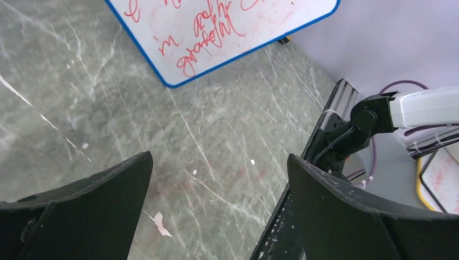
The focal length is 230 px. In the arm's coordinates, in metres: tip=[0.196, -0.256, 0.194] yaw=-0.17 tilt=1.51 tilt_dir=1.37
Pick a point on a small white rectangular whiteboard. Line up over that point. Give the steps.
Small white rectangular whiteboard: pixel (191, 34)
Going straight down, the gripper lands at: (155, 221)
Offset right in the image ≈ -0.014 m (as if seen from straight overhead; perspective puts the point's pixel right of the landing spot)
Offset up in the image ≈ 0.236 m
Image right, in the arm's axes = (cos(yaw), sin(yaw)) = (cos(-0.17), sin(-0.17)) = (0.986, -0.169)
Image up, in the arm's axes = (-sin(yaw), cos(yaw)) = (0.169, 0.986)
Move = offset right × image right + offset up × image up = -0.014 × (0.986, -0.169) + 0.236 × (0.169, 0.986) = (0.026, 0.235) m
Goal = tip + move = (0.196, -0.256) + (0.026, 0.235) = (0.222, -0.021) m
Distance to move = √(0.026² + 0.235²) = 0.236 m
Already lined up (within 0.02 m)? 0.236 ≥ 0.02, so no
